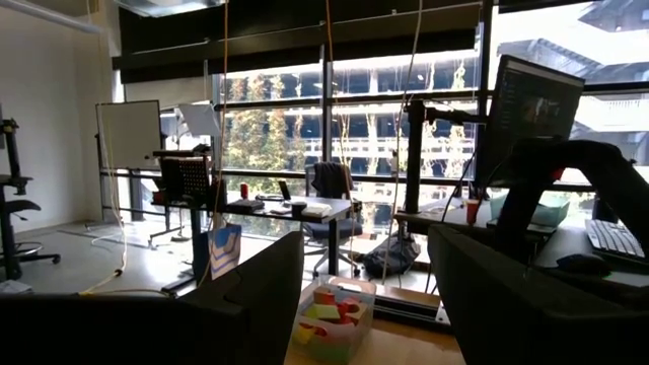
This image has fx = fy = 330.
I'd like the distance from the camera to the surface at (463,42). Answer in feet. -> About 10.0 feet from the camera.
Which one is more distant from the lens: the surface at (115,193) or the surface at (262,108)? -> It would be the surface at (115,193).
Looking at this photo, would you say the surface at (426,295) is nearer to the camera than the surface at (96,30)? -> yes
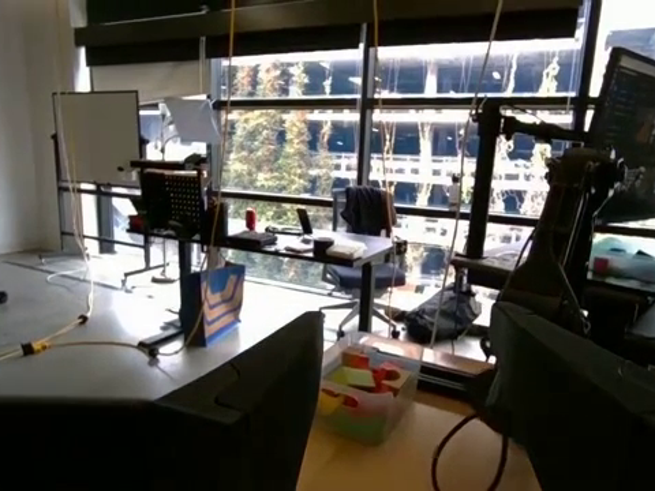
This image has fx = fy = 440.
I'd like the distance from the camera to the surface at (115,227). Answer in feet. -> About 15.8 feet from the camera.
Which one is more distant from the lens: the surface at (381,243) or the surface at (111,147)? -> It would be the surface at (111,147).
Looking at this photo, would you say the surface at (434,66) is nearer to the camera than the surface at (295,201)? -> yes
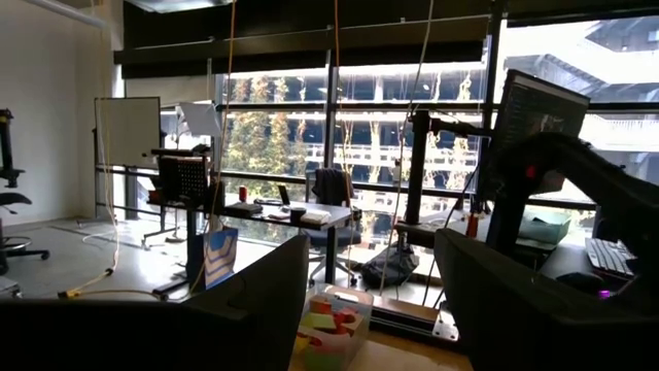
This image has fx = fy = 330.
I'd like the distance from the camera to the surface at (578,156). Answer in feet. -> About 1.5 feet from the camera.
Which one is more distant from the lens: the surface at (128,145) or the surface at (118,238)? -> It would be the surface at (118,238).
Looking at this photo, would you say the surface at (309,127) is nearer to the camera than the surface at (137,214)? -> yes
